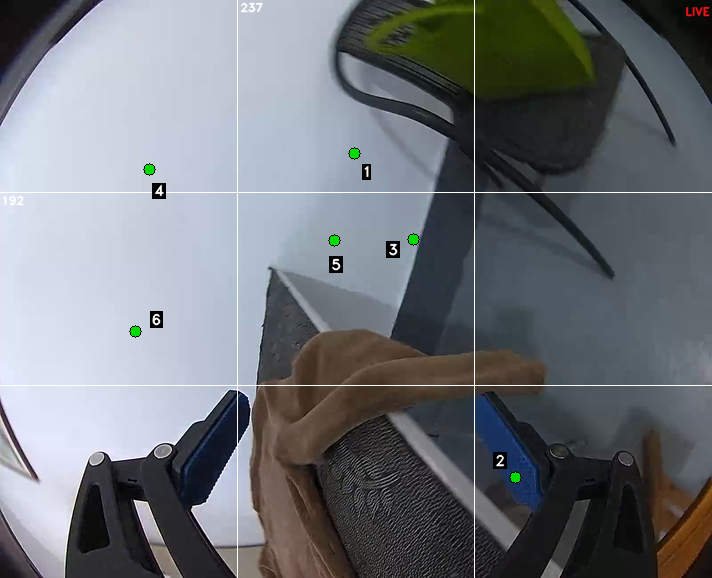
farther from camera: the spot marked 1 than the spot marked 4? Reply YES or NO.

YES

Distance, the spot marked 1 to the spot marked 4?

52.0 cm

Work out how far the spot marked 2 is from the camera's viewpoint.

6.6 cm.

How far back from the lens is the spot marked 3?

77.5 cm.

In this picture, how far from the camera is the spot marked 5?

69.0 cm.

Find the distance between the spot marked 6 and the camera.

50.6 cm, roughly.

